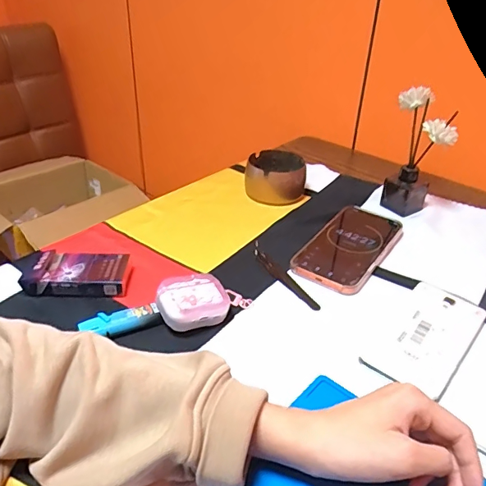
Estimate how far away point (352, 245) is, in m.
0.553
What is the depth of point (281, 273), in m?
0.510
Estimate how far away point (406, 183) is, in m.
0.592
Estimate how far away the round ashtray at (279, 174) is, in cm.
67.3
